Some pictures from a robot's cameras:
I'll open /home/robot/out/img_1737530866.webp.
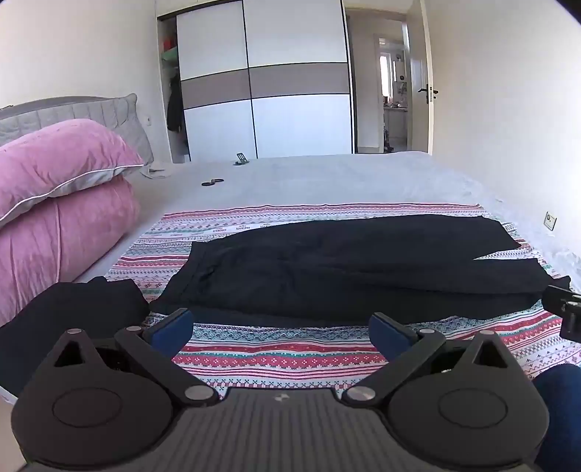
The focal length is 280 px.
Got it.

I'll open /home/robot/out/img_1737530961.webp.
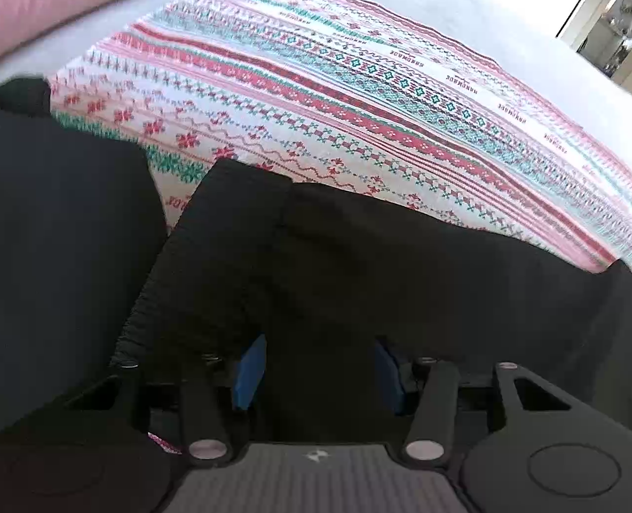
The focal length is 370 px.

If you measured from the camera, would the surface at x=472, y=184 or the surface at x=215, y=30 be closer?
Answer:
the surface at x=472, y=184
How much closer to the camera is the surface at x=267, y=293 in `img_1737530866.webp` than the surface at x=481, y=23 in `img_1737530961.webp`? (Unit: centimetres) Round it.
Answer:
16 cm
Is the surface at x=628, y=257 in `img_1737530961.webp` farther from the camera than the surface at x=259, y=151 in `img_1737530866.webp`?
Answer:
nope
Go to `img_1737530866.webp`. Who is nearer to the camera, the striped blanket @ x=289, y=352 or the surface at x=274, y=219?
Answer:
the striped blanket @ x=289, y=352
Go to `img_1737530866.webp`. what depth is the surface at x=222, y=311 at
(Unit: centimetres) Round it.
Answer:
43 cm
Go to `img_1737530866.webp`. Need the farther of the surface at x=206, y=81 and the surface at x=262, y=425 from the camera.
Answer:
the surface at x=206, y=81
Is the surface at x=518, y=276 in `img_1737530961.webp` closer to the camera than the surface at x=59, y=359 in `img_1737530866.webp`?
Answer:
nope
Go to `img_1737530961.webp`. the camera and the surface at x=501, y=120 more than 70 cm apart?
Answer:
nope
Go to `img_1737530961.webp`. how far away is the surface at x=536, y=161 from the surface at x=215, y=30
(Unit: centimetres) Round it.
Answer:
36 cm
